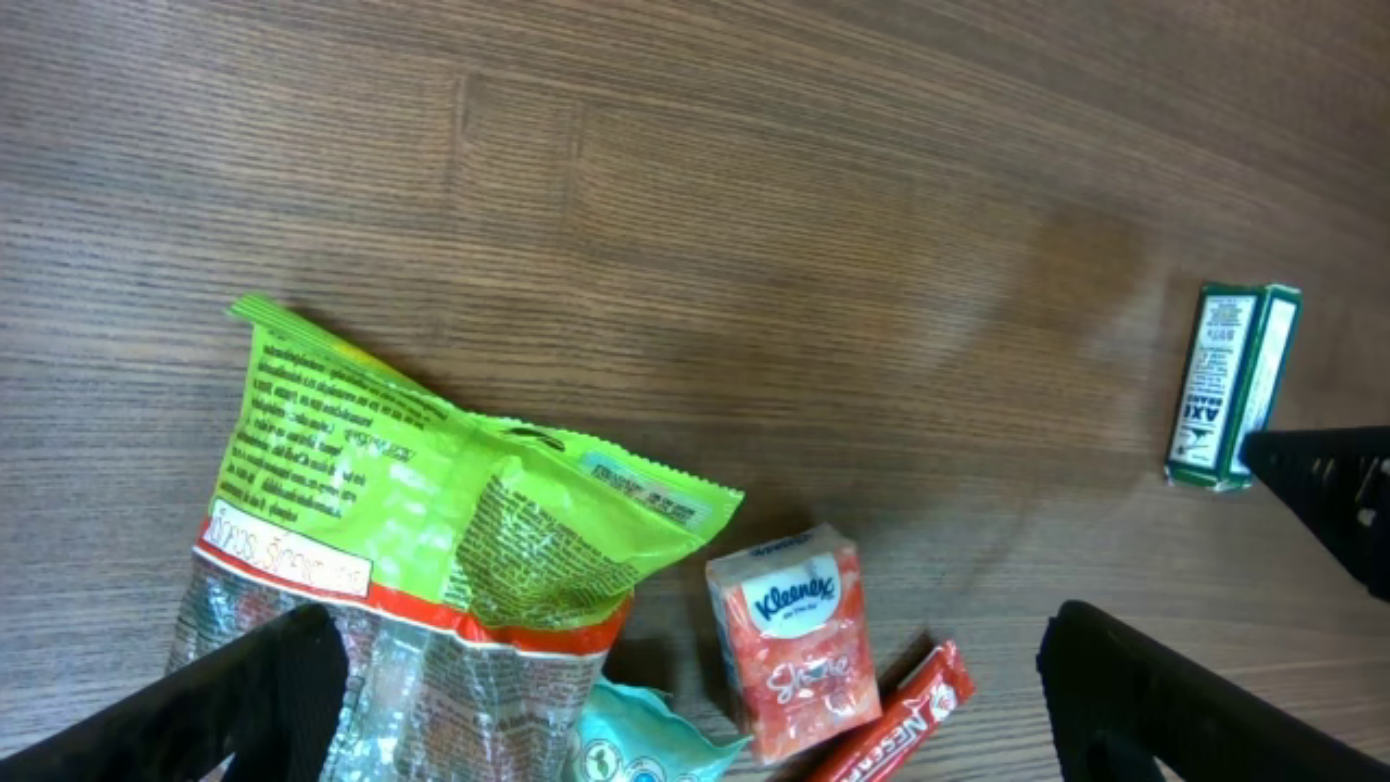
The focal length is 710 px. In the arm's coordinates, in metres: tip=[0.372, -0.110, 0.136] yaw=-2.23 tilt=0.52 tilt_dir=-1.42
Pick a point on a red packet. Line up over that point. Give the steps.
Red packet: pixel (785, 585)
Going straight down, the gripper lands at: (549, 479)
Error right in the picture ≈ 0.083 m
Error up in the picture ≈ -0.045 m
Picture right, in the arm's axes = (cos(yaw), sin(yaw)) = (cos(-2.23), sin(-2.23)) = (-0.612, -0.790)
Picture up, in the arm's axes = (-sin(yaw), cos(yaw)) = (0.790, -0.612)
Move = error right · picture right + error up · picture up = 0.083 · (-0.612, -0.790) + (-0.045) · (0.790, -0.612) = (-0.086, -0.038) m
Target = tip + move = (0.372, -0.110) + (-0.086, -0.038) = (0.286, -0.148) m
Distance to move = √((-0.086)² + (-0.038)²) = 0.094 m
Lined up to begin with (within 0.02 m)? 0.094 ≥ 0.02, so no
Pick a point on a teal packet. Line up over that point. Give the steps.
Teal packet: pixel (639, 746)
Going straight down, the gripper lands at: (549, 479)
Error right in the picture ≈ 0.031 m
Error up in the picture ≈ -0.095 m
Picture right, in the arm's axes = (cos(yaw), sin(yaw)) = (cos(-2.23), sin(-2.23)) = (-0.612, -0.790)
Picture up, in the arm's axes = (-sin(yaw), cos(yaw)) = (0.790, -0.612)
Move = error right · picture right + error up · picture up = 0.031 · (-0.612, -0.790) + (-0.095) · (0.790, -0.612) = (-0.094, 0.034) m
Target = tip + move = (0.372, -0.110) + (-0.094, 0.034) = (0.278, -0.076) m
Distance to move = √((-0.094)² + 0.034²) = 0.100 m
Lined up to begin with (within 0.02 m)? 0.100 ≥ 0.02, so no
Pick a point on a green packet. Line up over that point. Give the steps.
Green packet: pixel (474, 528)
Going straight down, the gripper lands at: (549, 479)
Error right in the picture ≈ -0.021 m
Error up in the picture ≈ -0.011 m
Picture right, in the arm's axes = (cos(yaw), sin(yaw)) = (cos(-2.23), sin(-2.23)) = (-0.612, -0.790)
Picture up, in the arm's axes = (-sin(yaw), cos(yaw)) = (0.790, -0.612)
Move = error right · picture right + error up · picture up = -0.021 · (-0.612, -0.790) + (-0.011) · (0.790, -0.612) = (0.004, 0.023) m
Target = tip + move = (0.372, -0.110) + (0.004, 0.023) = (0.376, -0.087) m
Distance to move = √(0.004² + 0.023²) = 0.023 m
Lined up to begin with (within 0.02 m)? 0.023 ≥ 0.02, so no
